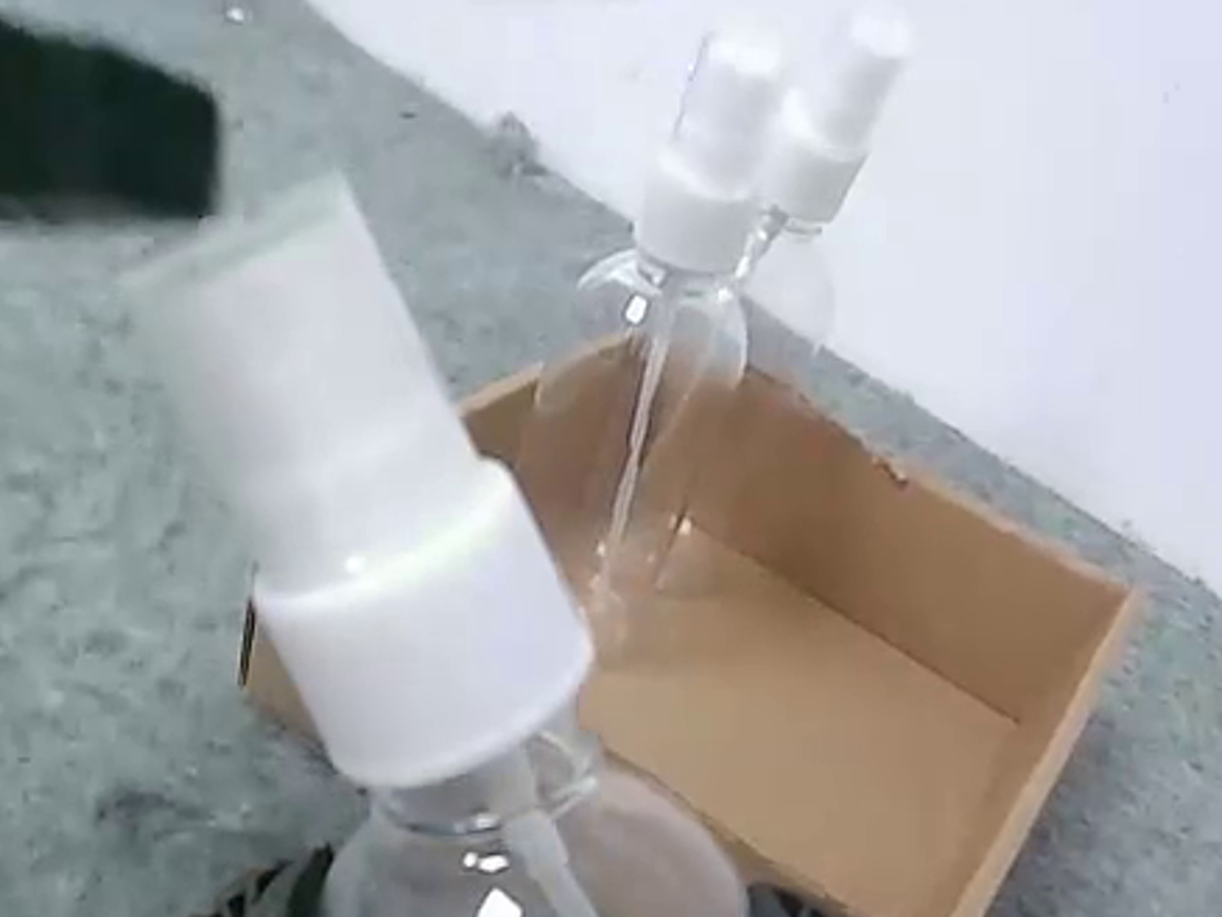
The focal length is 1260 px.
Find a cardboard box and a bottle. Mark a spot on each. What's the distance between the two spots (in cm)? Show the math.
Cardboard box: at (865, 669), depth ≈ 36.0 cm
Bottle: at (647, 373), depth ≈ 29.2 cm
Gap in the image plane ≈ 9.6 cm
Depth gap = 36.0 − 29.2 = 6.8 cm
Distance = √(gap in the image plane² + depth gap²) = √(9.6² + 6.8²) = 11.8 cm
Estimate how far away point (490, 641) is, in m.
0.097
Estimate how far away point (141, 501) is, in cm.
32.1
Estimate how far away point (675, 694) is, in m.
0.332
